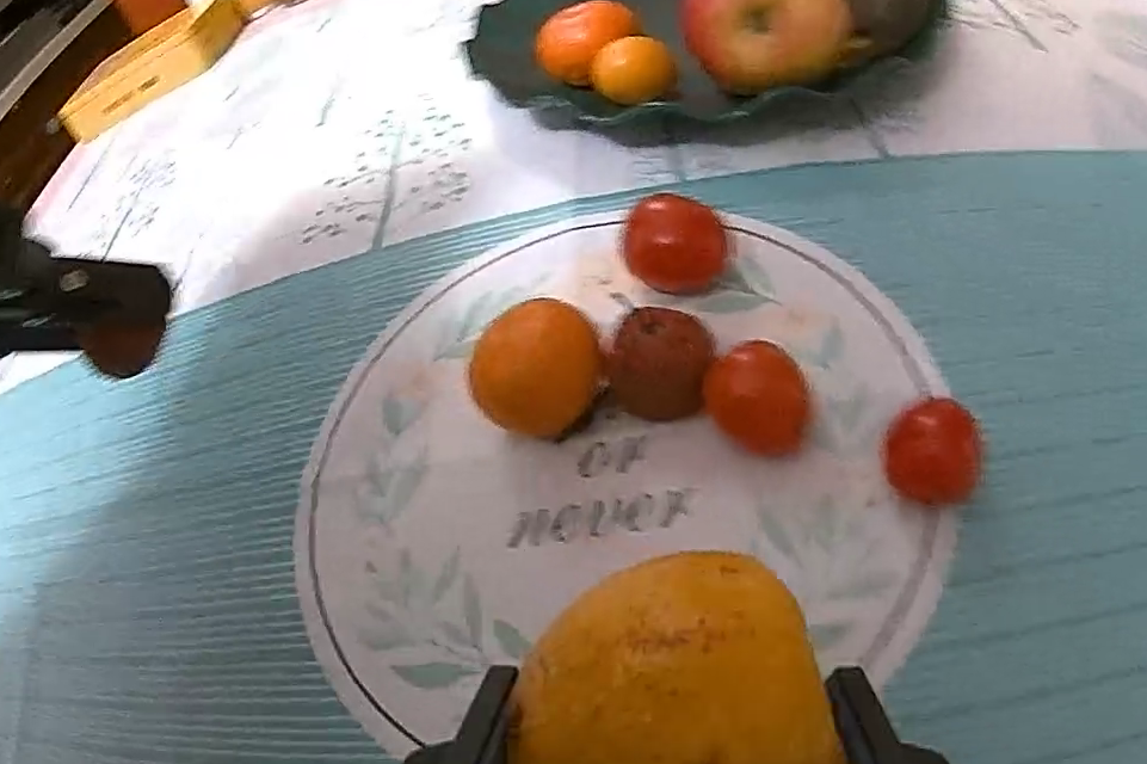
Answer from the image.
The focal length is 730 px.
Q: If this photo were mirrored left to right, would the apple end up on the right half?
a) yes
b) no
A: b
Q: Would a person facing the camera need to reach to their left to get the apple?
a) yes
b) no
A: a
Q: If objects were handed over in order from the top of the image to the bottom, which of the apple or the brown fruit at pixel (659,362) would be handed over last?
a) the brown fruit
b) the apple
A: a
